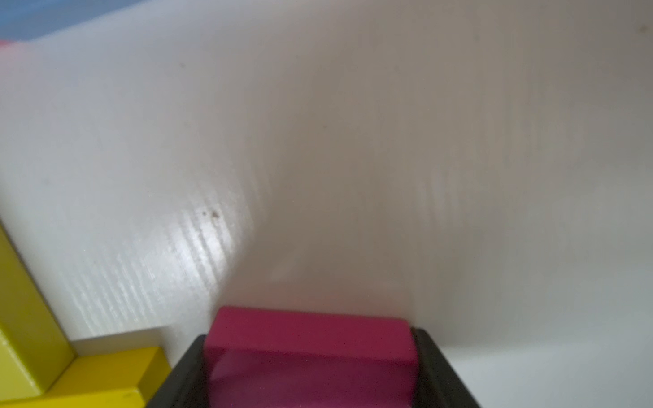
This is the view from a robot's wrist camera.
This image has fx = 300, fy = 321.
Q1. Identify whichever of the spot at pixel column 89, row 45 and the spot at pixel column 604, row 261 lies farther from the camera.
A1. spot at pixel column 604, row 261

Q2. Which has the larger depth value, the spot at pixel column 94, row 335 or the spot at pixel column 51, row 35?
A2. spot at pixel column 94, row 335

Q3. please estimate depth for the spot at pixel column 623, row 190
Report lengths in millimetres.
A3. 91

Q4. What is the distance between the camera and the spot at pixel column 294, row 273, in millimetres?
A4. 94

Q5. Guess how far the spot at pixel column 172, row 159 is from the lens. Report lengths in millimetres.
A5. 79

